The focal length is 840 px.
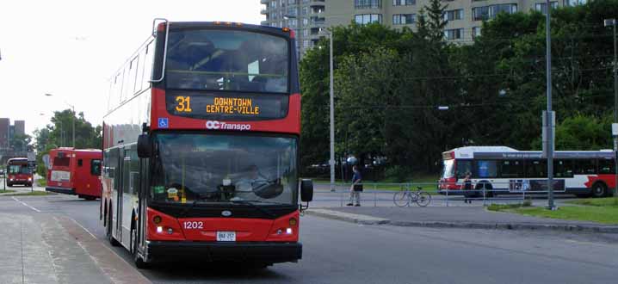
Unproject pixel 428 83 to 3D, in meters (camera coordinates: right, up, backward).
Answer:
(10.17, 5.03, -71.94)

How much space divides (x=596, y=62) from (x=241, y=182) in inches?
2575

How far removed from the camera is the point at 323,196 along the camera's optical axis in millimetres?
46406

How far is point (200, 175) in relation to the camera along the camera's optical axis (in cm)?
1265

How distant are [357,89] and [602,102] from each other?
69.0 ft

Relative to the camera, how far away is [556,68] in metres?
72.9

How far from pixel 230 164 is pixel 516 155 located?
3924cm

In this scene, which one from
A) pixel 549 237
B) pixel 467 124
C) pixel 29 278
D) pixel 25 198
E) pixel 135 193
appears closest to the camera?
pixel 29 278

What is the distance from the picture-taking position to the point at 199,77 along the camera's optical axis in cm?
1294

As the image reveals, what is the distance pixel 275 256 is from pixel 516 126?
2474 inches

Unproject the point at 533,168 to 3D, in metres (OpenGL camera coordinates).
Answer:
(13.17, -1.54, -49.53)

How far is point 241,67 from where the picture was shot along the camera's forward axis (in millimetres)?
13141

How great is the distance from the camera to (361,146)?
77500 mm

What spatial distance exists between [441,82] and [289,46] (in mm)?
60028

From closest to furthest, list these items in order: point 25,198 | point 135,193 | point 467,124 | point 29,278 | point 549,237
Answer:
point 29,278
point 135,193
point 549,237
point 25,198
point 467,124

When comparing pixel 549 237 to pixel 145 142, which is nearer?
pixel 145 142

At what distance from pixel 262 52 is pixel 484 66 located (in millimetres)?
62106

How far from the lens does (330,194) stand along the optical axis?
4919cm

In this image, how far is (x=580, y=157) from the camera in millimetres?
50125

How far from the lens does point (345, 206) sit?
36469 millimetres

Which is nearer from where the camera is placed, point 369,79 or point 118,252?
point 118,252

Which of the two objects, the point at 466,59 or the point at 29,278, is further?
the point at 466,59

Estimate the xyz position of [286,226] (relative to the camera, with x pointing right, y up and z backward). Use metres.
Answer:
(-0.35, -1.29, -12.87)
